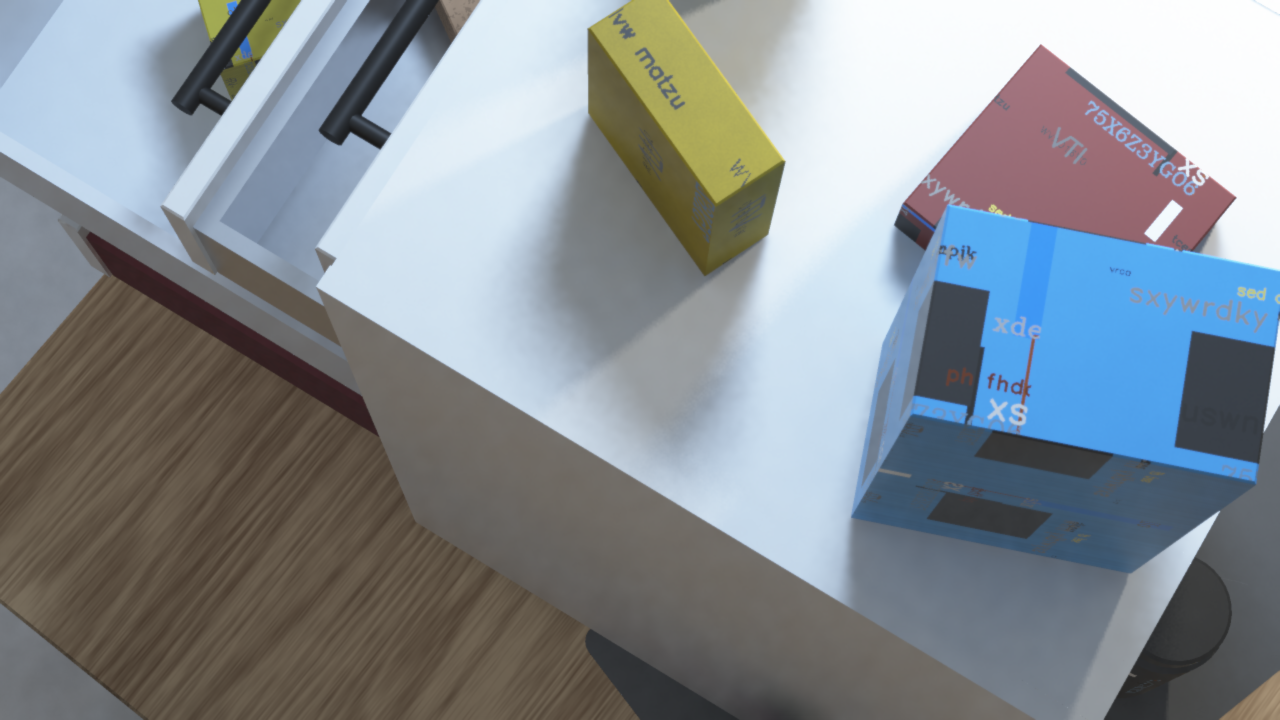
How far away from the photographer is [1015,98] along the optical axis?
881mm

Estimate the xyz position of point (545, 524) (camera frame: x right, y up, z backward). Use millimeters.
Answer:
(-42, -74, -1101)

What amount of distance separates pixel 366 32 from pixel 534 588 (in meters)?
0.39

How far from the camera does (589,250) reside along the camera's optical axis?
895 millimetres

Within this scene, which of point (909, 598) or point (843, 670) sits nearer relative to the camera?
point (909, 598)

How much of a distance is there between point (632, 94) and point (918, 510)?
6.74 inches

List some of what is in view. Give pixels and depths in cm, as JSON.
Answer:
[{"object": "box", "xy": [682, 131], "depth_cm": 81.4}]

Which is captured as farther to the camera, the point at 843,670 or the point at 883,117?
the point at 843,670

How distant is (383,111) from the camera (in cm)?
110.9

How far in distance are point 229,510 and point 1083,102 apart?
2.145 ft

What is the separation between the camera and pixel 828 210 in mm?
900

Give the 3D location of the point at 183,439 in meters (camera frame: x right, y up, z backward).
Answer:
(-0.257, -0.045, -1.385)

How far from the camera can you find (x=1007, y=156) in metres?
0.88

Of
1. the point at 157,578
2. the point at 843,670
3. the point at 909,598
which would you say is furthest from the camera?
the point at 157,578

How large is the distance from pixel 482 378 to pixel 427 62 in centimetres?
27.5

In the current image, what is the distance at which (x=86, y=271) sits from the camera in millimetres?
2385

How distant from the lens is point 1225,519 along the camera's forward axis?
4.538 ft

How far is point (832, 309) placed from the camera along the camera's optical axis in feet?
2.92
